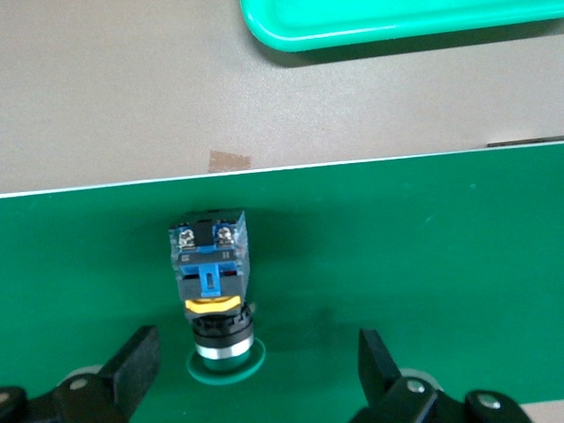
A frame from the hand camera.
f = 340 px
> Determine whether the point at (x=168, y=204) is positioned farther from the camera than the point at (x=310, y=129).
no
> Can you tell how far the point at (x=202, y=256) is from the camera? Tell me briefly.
14.4 cm or so.
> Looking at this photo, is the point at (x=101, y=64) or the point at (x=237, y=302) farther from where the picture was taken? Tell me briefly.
Looks like the point at (x=101, y=64).
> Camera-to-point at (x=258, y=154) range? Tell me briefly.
Roughly 24.0 cm from the viewpoint.
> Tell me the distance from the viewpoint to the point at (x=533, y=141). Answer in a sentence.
I'd estimate 24.3 cm.
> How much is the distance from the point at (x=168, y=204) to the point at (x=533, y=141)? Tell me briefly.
About 25.3 cm.
